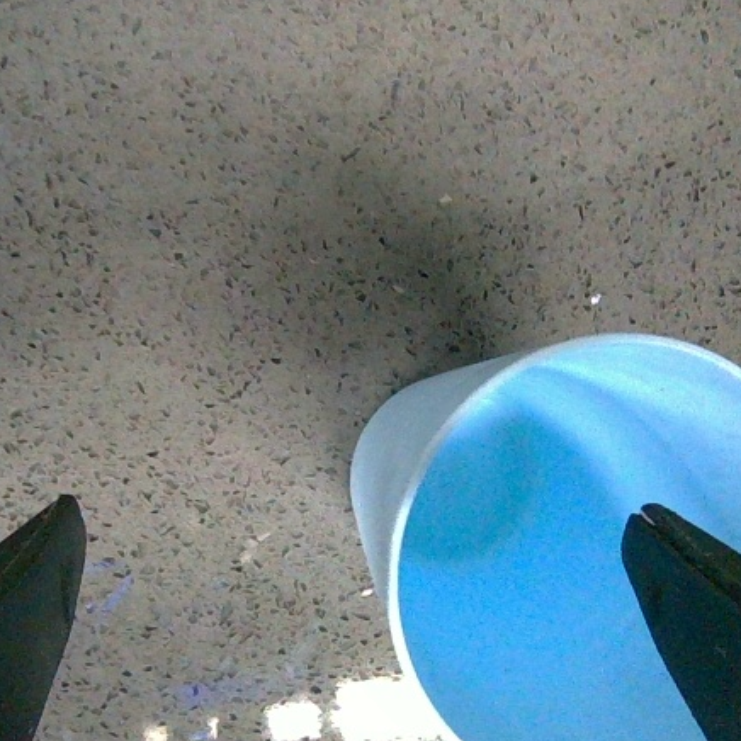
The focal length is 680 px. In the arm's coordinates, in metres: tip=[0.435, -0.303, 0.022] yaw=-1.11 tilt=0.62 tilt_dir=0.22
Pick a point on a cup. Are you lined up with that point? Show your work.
Cup: at (502, 473)
Going straight down, the gripper lands at: (264, 482)
Gap right in the image ≈ 0.064 m
Gap up in the image ≈ 0.004 m
Image right, in the arm's axes = (cos(yaw), sin(yaw)) = (cos(-1.11), sin(-1.11)) = (0.445, -0.896)
Image up, in the arm's axes = (-sin(yaw), cos(yaw)) = (0.896, 0.445)
Move = gap right × image right + gap up × image up = 0.064 × (0.445, -0.896) + 0.004 × (0.896, 0.445) = (0.032, -0.056) m
Target = tip + move = (0.435, -0.303) + (0.032, -0.056) = (0.467, -0.359) m
Length of the move = √(0.032² + (-0.056)²) = 0.064 m
Lined up (within 0.02 m)? 0.064 ≥ 0.02, so no
